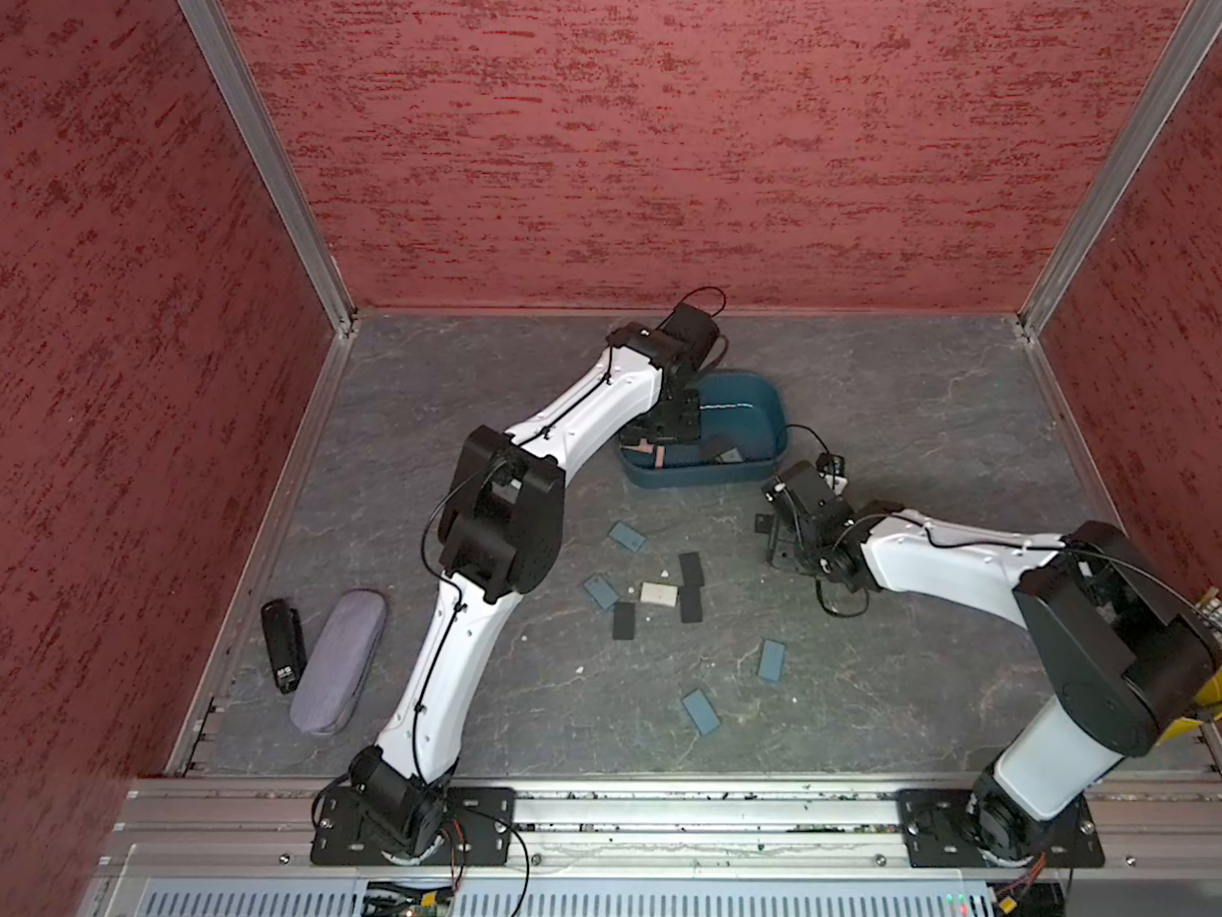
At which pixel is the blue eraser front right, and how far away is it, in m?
(772, 658), 0.867 m
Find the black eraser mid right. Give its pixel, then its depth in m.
(724, 448), 1.018 m
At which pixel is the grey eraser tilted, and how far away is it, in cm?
(805, 625), 89.6 cm
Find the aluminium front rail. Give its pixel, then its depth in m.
(717, 832), 0.768 m
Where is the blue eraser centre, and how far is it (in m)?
(599, 587), 0.917 m
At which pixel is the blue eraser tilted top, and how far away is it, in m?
(629, 537), 0.962 m
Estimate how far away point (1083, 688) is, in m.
0.479
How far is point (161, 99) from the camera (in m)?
0.817
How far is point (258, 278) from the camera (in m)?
1.012
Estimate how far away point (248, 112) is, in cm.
95.5
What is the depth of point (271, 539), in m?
1.010
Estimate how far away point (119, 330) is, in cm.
75.0
